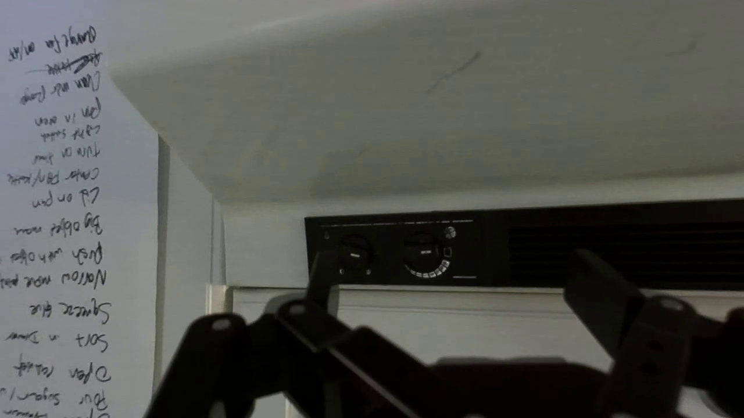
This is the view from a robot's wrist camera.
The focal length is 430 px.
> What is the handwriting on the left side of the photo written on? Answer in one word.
Paper
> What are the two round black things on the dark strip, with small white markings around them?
Control knobs
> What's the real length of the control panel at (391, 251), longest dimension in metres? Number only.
0.129
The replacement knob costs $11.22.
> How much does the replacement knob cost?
$11.22
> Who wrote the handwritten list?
Can't tell from the photo
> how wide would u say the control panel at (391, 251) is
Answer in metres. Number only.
0.049
